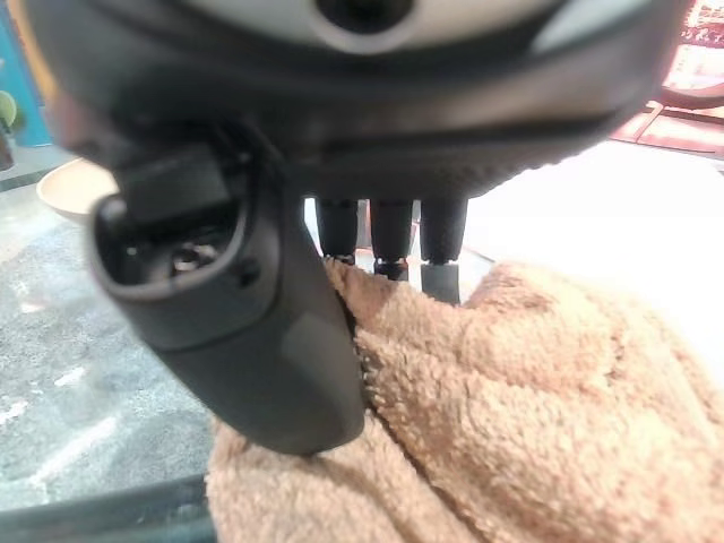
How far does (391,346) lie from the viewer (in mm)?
76

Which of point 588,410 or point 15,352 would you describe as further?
point 15,352

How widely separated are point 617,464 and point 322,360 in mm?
60

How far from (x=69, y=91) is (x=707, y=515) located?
0.127m

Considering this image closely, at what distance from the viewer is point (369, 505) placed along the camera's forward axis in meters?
0.071

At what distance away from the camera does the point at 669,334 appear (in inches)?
3.10

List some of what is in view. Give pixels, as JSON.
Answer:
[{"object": "tan cloth", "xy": [543, 396]}]

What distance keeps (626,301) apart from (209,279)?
89mm

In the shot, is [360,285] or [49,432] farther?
[49,432]

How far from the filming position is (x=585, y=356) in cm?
7.3

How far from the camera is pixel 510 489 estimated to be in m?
0.067

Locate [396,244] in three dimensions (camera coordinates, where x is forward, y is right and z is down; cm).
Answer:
(13.4, 1.3, -1.4)

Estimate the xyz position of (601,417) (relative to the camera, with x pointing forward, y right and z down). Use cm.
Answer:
(6.8, 4.8, 2.8)

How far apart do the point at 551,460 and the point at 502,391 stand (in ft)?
0.048

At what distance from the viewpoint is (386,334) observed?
0.077 meters

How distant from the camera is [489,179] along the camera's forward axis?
6.5cm

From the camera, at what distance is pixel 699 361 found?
0.260ft

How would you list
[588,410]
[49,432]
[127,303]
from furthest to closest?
[49,432], [588,410], [127,303]
